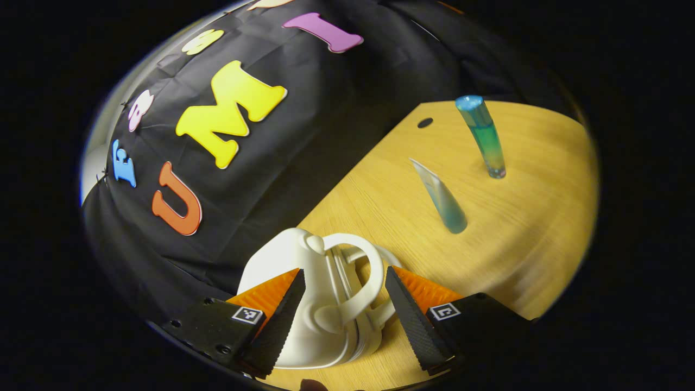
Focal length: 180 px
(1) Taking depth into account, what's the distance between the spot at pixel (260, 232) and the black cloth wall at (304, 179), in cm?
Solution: Looks like 27.1 cm.
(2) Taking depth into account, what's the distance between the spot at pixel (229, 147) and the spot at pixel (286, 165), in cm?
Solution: Looks like 18.9 cm.
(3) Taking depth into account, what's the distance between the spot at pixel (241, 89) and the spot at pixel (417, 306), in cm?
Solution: Looks like 58.9 cm.
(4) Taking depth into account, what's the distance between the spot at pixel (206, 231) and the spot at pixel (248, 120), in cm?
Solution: Looks like 47.8 cm.
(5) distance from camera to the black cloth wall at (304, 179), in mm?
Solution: Depth: 514 mm.
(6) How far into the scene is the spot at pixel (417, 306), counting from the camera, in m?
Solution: Around 0.072 m.
